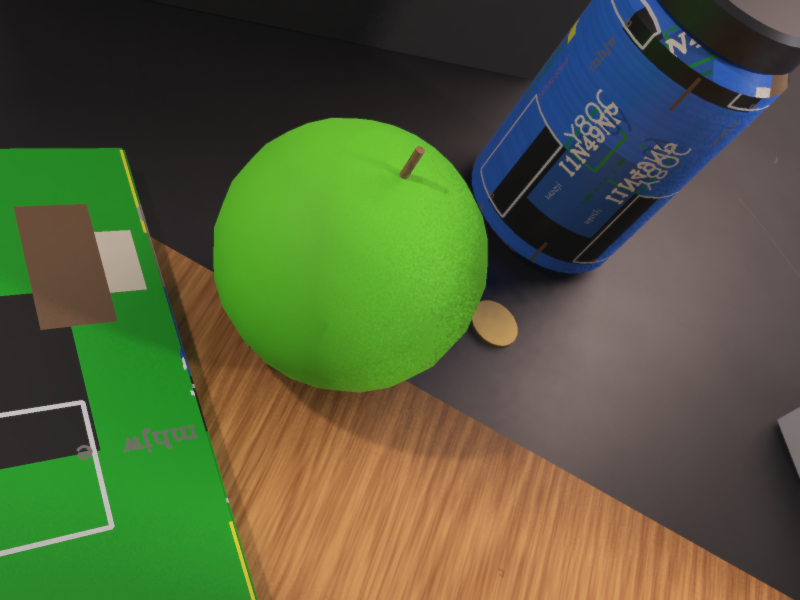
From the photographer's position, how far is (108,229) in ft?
0.822

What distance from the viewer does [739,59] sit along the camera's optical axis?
0.824 ft

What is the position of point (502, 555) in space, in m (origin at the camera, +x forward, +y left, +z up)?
(0.258, -0.031, -0.078)

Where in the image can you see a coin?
(494,324)

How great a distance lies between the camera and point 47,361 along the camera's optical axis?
0.221 metres

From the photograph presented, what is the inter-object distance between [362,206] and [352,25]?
17.0 centimetres

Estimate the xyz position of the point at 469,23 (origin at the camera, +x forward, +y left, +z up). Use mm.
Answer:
(367, -30, 119)

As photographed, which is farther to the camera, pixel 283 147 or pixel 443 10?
pixel 443 10

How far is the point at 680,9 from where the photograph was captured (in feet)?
0.819

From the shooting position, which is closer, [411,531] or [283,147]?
[283,147]

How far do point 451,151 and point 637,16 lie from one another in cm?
11.0

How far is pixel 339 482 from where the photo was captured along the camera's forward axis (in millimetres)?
249

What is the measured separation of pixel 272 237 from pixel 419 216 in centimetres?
3.8

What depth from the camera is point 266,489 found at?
0.780ft

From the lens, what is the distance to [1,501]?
0.651ft

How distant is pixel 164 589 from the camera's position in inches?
7.99

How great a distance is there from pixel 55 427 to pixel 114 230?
2.56 inches

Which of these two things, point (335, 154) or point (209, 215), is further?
point (209, 215)
